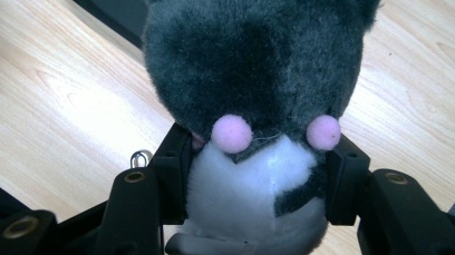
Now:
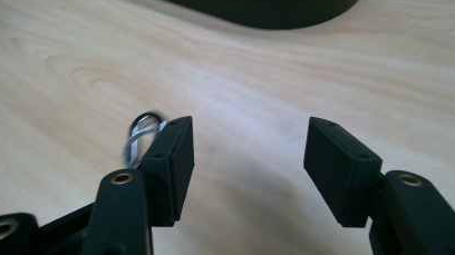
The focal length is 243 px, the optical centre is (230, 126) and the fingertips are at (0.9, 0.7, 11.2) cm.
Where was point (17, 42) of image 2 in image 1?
[40, 75]
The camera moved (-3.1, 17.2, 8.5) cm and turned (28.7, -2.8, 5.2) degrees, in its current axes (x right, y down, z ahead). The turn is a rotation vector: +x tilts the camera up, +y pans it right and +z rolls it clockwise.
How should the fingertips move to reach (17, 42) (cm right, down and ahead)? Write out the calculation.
In image 1: (40, 75)
Lens distortion: small
With the camera's turn undone = (40, 75) rotated by (-28.7, 2.8, -5.2) degrees = (53, 217)
Parallax in y = 217 - 42 = 175 px
Pixels from centre = 217 - 126 = 91 px
Depth = (focal length * move down - pixels from centre * move ahead) / parallax = (243 * 17.2 - 91 * 8.5) / 175 = (4179.6 - 773.5) / 175 = 3406.1 / 175 = 19.5 cm
Right of the camera = (x - centre x) * depth / focal length = (17 - 230) * 19.5 / 243 = -17.1 cm
Down from the camera = (y - centre y) * depth / focal length = (42 - 126) * 19.5 / 243 = -6.7 cm
From the fingertips = (right, down, depth) - fingertips = (-17.1, -6.7, 19.5) - (0.9, 0.7, 11.2) = (-18.0, -7.4, 8.3) cm
Between the fingers? no
